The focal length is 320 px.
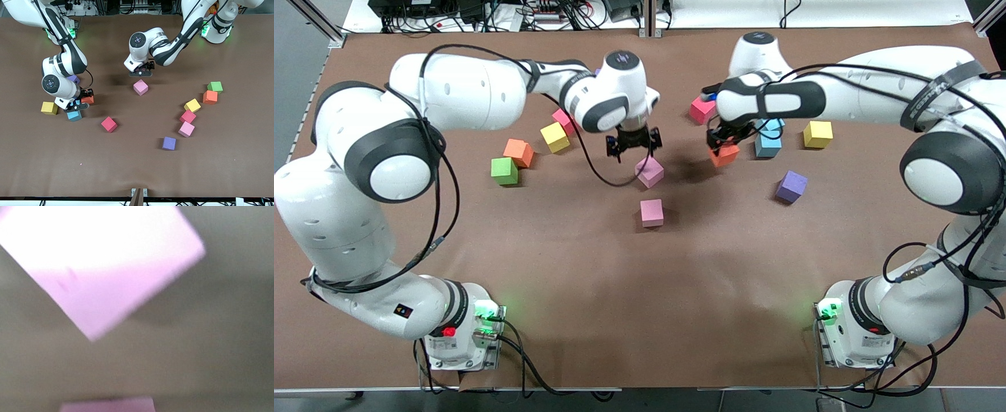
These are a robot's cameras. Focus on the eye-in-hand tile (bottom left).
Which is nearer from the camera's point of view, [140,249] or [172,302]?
[140,249]

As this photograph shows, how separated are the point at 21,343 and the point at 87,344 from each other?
0.136 feet

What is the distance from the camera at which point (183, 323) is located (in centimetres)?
19.4

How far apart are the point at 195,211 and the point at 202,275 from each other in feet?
0.11

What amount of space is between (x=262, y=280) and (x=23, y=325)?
142 mm

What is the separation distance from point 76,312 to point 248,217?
0.11m

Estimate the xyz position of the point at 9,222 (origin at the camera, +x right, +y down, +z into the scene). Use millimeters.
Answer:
(-48, -33, 117)

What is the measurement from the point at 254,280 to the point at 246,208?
1.55 inches

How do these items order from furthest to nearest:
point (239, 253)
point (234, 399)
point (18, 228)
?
1. point (234, 399)
2. point (239, 253)
3. point (18, 228)

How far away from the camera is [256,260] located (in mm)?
189

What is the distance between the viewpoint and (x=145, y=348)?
0.20 m

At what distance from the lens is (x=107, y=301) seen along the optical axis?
0.13 metres

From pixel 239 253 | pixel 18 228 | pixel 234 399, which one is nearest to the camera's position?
pixel 18 228

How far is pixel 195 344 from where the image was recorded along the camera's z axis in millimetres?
198

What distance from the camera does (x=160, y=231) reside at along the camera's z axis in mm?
121

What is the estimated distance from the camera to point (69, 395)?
0.655 ft

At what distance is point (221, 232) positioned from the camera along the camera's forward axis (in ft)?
0.60

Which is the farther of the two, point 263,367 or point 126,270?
point 263,367

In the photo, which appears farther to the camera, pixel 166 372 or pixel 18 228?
pixel 166 372

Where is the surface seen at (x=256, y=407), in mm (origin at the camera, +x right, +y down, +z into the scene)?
(77, 64, 212)

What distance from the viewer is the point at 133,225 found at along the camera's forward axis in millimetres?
120

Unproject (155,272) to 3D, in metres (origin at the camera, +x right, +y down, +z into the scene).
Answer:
(0.006, -0.014, 0.124)

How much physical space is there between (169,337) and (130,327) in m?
0.03
